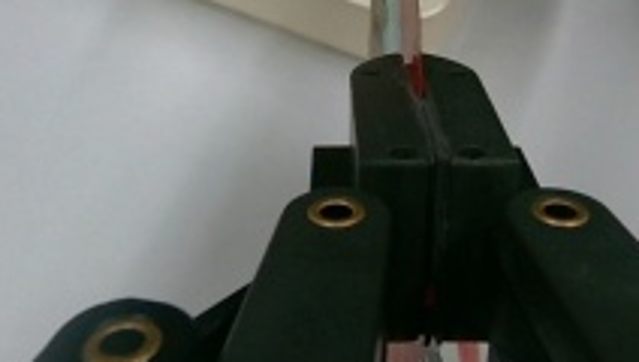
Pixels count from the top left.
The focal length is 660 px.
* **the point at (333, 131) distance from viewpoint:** 13 in.
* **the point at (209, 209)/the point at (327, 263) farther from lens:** The point at (209, 209).
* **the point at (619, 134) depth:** 13 in.
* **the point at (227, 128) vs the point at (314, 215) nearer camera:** The point at (314, 215).
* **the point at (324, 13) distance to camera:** 13 in.
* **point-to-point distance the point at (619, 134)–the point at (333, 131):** 6 in.
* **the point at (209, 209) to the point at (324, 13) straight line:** 4 in.
